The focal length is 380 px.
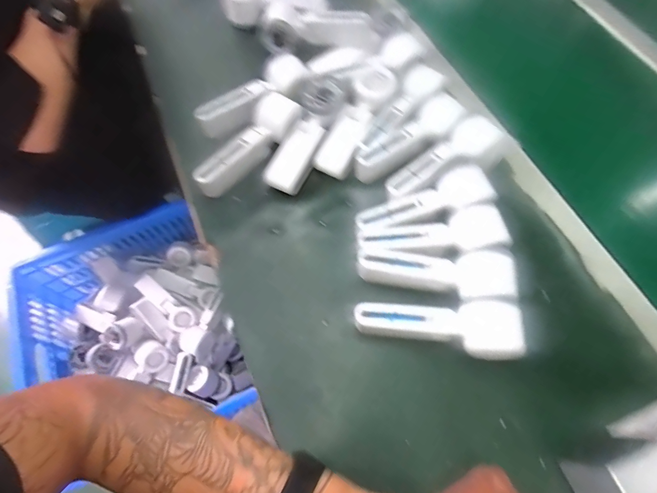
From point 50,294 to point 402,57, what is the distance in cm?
86.6

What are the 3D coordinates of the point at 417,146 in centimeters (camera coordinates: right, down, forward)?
(11.4, -12.8, 48.2)

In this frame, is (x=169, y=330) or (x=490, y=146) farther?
(x=169, y=330)

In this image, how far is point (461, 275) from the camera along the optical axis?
1.329ft

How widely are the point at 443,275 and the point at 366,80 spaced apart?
288mm

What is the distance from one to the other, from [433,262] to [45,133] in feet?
1.680

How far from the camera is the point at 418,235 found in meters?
0.423

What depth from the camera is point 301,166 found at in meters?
0.485

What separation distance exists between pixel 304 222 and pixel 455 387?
0.250 meters

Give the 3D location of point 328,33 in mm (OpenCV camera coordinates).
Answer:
(0, -318, 566)

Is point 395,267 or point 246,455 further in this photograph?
point 395,267

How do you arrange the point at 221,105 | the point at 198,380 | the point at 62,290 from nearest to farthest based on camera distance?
1. the point at 221,105
2. the point at 198,380
3. the point at 62,290

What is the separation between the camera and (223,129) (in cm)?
49.8

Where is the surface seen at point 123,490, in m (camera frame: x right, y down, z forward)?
(-0.152, 0.181, 0.280)

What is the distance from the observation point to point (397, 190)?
44.3 centimetres

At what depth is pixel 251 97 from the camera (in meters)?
0.505

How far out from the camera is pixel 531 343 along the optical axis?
41.2 cm

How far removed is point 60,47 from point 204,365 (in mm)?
602

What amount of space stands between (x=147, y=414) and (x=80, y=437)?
0.148 feet

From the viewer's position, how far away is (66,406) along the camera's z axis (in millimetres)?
284

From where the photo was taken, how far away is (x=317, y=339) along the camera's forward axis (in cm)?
41.0

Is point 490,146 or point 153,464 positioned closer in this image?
point 153,464

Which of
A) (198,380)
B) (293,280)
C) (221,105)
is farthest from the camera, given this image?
(198,380)
